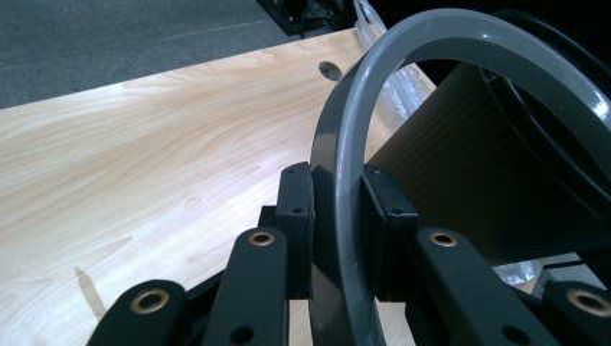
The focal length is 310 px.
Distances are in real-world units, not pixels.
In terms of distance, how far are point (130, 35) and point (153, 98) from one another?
1.082m

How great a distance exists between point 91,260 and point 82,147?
130mm

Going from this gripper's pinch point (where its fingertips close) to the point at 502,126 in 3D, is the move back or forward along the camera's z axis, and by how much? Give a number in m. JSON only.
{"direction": "forward", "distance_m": 0.125}

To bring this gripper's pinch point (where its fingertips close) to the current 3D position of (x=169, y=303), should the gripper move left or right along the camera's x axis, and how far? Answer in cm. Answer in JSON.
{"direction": "left", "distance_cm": 3.4}

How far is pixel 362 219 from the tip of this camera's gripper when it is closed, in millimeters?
31

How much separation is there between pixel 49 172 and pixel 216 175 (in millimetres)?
172

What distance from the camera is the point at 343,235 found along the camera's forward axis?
0.264 ft

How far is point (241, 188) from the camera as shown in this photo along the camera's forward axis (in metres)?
0.404

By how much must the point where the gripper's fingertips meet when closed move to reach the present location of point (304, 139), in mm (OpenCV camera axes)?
(-11, -60, 371)

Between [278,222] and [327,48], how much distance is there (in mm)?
607

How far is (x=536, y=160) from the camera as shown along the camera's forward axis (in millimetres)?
222

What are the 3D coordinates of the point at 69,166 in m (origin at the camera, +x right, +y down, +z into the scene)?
(-0.256, -0.007, 0.337)

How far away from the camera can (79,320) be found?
280mm

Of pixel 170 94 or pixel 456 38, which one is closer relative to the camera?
pixel 456 38

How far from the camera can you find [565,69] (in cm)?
16.5

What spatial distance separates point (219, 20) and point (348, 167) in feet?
5.389

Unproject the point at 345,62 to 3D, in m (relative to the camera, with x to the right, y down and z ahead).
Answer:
(0.079, -0.219, 0.620)

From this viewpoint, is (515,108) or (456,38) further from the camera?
(515,108)

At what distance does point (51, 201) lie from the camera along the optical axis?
314 millimetres

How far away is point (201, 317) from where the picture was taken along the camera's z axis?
65mm

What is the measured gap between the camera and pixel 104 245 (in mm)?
315

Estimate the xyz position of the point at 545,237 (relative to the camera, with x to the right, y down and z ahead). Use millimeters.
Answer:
(196, 52, 254)

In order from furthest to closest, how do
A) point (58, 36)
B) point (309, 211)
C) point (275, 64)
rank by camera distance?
point (58, 36) > point (275, 64) > point (309, 211)

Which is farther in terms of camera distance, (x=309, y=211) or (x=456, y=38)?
(x=456, y=38)

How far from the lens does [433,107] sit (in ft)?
1.052

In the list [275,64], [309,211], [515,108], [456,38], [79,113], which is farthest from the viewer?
[275,64]

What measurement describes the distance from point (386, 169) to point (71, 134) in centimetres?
37.0
